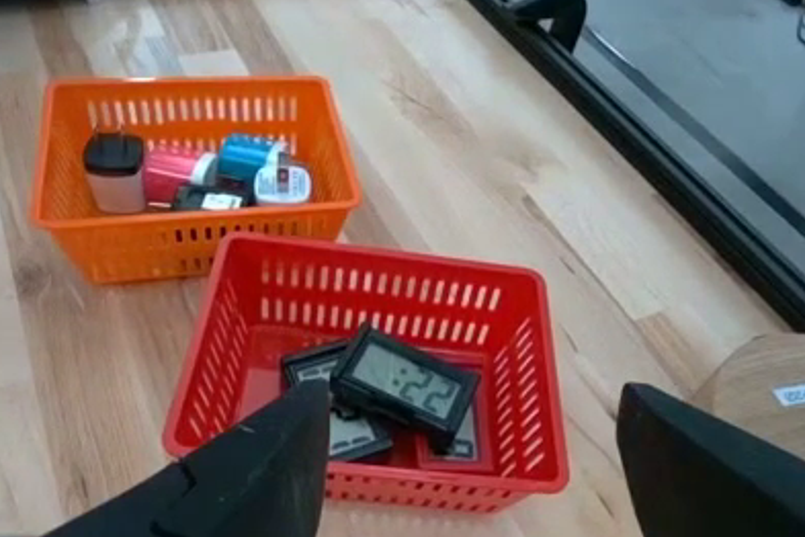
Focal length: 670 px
[request] Identify whether the red basket at pixel 373,273 is left or right of the gripper in the image. Format: JSON
[reply] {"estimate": "left"}
[request] find the forward offset of the red basket at pixel 373,273 from the fingertips along the gripper's axis
In centimeters, please. Format: JSON
[reply] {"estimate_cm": 20.9}
